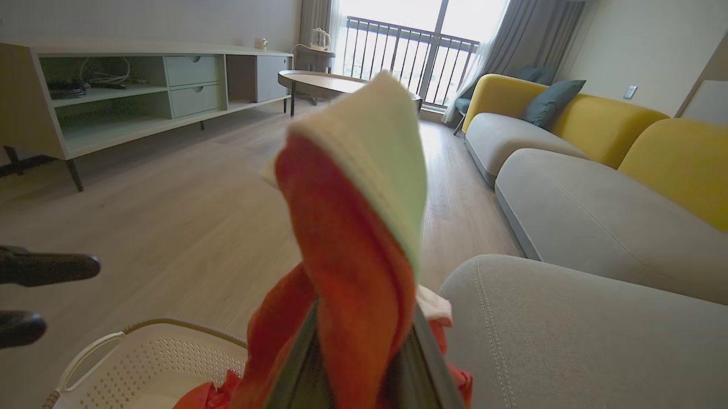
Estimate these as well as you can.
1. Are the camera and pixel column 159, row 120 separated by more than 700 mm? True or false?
true
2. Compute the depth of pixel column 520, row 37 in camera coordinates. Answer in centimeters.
312
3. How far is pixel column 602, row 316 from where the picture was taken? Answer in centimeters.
40
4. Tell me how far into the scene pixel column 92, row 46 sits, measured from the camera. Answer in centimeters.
105
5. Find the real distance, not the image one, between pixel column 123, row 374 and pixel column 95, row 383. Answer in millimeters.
49
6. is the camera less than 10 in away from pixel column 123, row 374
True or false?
false
